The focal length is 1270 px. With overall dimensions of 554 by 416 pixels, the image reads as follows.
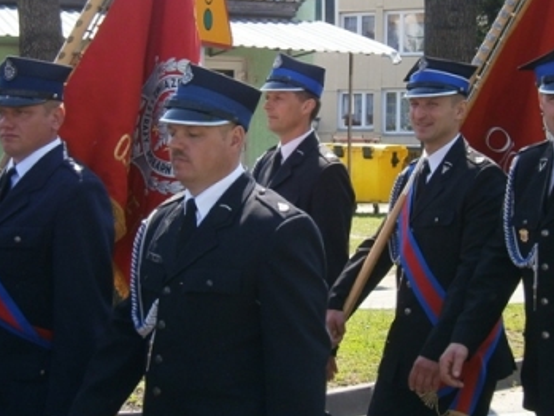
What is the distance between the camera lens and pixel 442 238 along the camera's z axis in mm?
5020

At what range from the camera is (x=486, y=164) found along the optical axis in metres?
5.01

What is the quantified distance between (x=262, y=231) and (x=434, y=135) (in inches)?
71.6

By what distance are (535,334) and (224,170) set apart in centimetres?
147

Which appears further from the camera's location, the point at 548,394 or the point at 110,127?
the point at 110,127

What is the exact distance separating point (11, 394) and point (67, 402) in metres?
0.28

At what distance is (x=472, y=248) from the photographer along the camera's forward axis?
192 inches

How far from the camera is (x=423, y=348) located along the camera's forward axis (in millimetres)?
4861

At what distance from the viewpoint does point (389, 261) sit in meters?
5.81

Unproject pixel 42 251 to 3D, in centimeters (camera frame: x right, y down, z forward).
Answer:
(-77, 14, 419)

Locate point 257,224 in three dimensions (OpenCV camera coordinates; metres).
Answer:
(-0.05, 0.05, 3.47)

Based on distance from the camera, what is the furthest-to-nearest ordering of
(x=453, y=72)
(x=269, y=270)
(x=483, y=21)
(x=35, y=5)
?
(x=483, y=21) > (x=35, y=5) > (x=453, y=72) > (x=269, y=270)

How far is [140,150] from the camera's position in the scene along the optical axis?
588 cm

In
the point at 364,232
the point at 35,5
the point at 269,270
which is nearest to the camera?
the point at 269,270

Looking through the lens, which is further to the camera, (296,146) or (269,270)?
(296,146)

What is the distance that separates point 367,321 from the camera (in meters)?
11.5

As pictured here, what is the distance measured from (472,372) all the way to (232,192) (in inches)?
68.1

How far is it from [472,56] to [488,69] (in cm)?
351

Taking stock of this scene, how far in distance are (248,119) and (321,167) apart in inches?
79.3

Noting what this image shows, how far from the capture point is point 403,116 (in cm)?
3988

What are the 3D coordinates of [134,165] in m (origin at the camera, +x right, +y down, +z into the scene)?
(-0.66, -0.20, 5.90)

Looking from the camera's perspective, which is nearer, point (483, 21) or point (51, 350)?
point (51, 350)

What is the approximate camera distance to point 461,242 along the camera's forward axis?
16.3 ft
